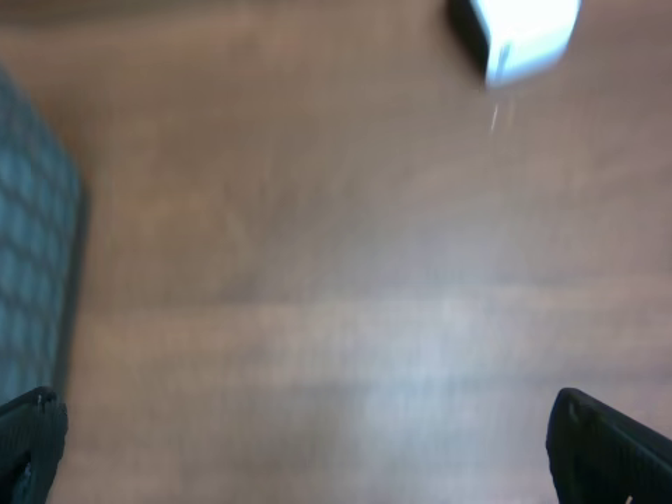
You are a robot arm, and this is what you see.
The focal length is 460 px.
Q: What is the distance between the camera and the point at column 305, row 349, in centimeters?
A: Looking through the camera, the point at column 305, row 349 is about 38.6 cm away.
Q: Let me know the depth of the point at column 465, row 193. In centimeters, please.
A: From the lens, the point at column 465, row 193 is about 43.3 cm away.
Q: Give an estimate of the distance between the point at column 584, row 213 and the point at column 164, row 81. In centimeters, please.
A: A string stretched from the point at column 584, row 213 to the point at column 164, row 81 would measure 44.8 cm.
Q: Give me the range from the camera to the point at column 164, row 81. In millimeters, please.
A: In camera coordinates, the point at column 164, row 81 has a depth of 495 mm.
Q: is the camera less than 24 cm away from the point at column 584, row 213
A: No
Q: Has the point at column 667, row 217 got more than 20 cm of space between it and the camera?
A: Yes
